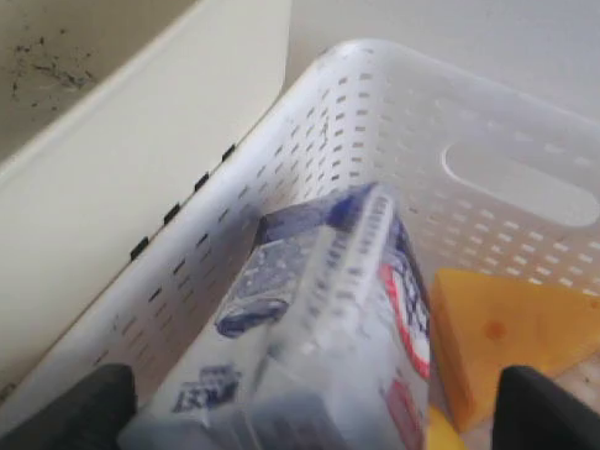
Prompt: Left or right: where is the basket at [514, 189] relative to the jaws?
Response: Right

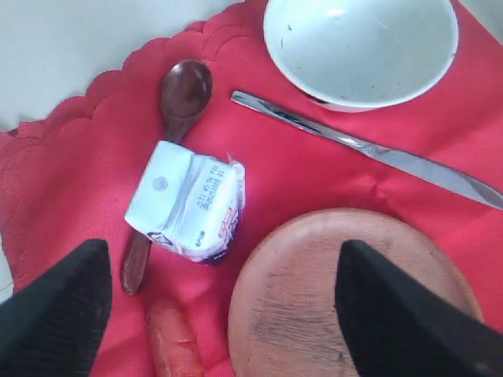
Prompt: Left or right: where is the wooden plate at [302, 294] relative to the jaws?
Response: Right

